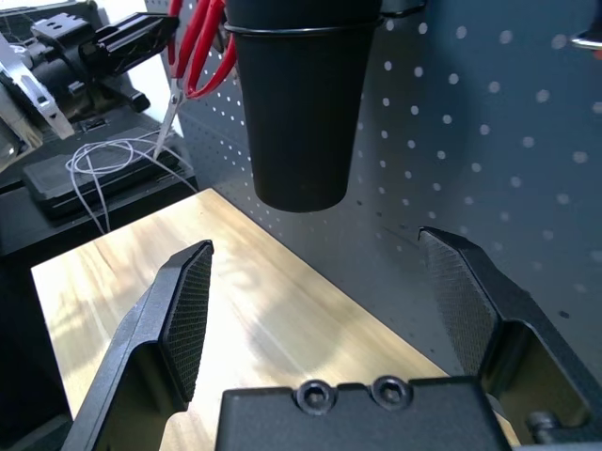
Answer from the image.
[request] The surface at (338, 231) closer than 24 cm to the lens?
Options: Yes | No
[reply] No
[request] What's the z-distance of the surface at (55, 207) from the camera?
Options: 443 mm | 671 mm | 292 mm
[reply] 671 mm
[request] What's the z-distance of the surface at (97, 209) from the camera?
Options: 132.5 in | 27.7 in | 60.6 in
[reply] 27.7 in
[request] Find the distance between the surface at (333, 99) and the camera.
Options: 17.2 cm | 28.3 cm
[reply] 17.2 cm
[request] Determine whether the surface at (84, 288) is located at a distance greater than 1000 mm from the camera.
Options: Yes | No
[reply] No
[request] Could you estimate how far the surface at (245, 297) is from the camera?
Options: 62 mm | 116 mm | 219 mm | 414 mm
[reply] 414 mm
